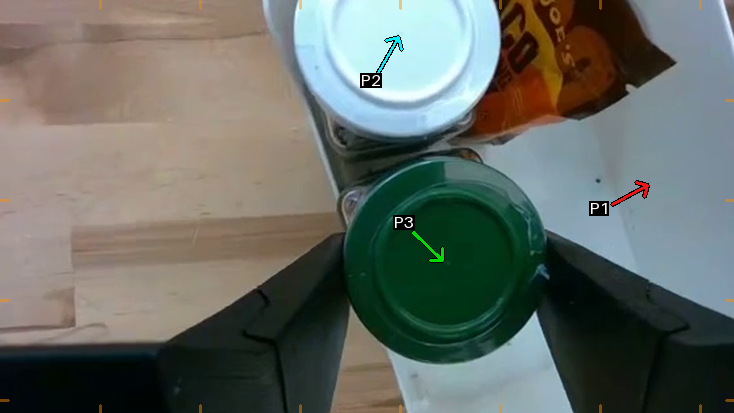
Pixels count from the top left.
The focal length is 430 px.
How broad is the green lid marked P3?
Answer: approximately 1.7 in
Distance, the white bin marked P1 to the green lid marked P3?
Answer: approximately 6.0 in
